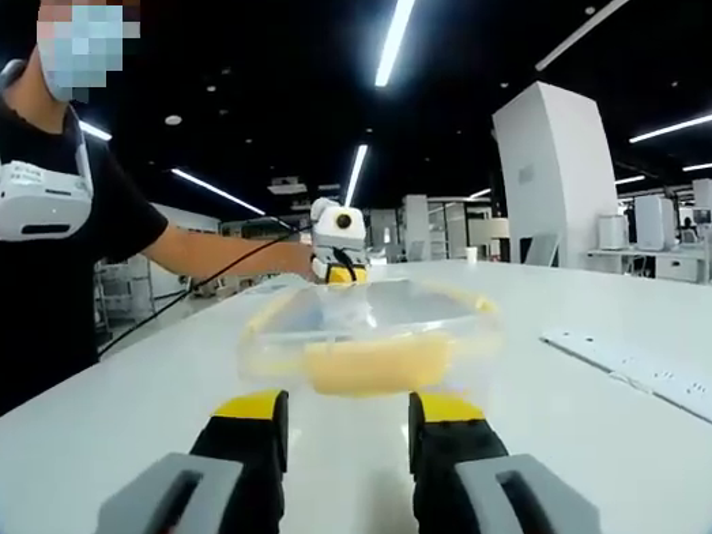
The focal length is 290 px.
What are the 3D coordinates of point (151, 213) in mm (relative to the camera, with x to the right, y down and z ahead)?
(-340, -91, 385)

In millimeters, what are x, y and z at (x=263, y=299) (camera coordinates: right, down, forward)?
(-255, 88, 762)

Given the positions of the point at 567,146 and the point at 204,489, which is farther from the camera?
the point at 567,146

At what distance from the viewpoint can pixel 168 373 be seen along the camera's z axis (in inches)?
10.09

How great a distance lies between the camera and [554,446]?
114 millimetres

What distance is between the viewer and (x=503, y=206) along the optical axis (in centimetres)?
346.8

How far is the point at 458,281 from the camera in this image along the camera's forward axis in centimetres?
83.5

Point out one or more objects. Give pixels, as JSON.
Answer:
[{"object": "power strip", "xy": [659, 382]}]

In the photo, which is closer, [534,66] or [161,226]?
[161,226]

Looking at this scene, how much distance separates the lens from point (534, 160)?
256.4cm

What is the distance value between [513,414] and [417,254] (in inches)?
229.85

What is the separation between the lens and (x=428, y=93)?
3.000 meters

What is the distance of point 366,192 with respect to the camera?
19.266ft

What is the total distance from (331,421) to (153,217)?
428 mm

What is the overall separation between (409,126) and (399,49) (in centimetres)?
196.4

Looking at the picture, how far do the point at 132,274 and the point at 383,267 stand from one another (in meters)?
4.879

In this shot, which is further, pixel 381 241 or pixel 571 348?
pixel 381 241

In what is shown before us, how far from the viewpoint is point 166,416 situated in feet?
0.563
